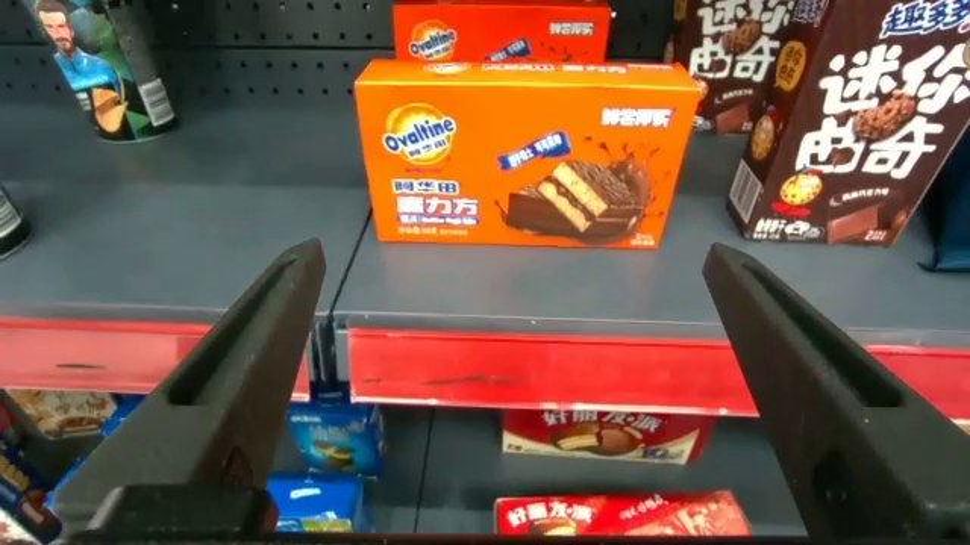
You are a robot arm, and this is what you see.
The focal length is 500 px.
vertically in the picture, does the red shelf lip go down or up to reach the orange cake box near x=523, y=153? Format: JSON
Answer:
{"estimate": "up"}
I'm curious, is the orange cake box near x=523, y=153 wider than 7 centimeters? Format: JSON
Answer:
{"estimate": true}
